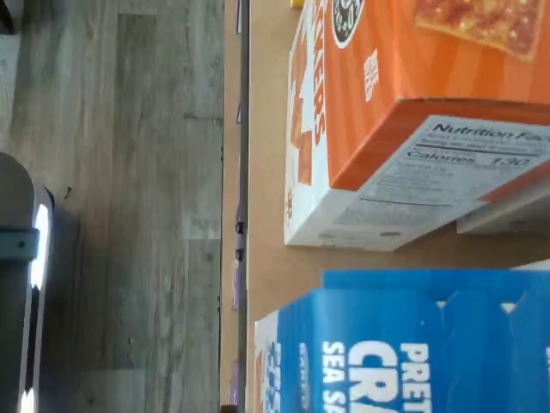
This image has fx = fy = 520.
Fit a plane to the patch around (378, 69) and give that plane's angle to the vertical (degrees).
2
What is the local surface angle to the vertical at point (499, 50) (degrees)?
90
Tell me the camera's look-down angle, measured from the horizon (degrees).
74
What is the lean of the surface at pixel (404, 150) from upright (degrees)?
0
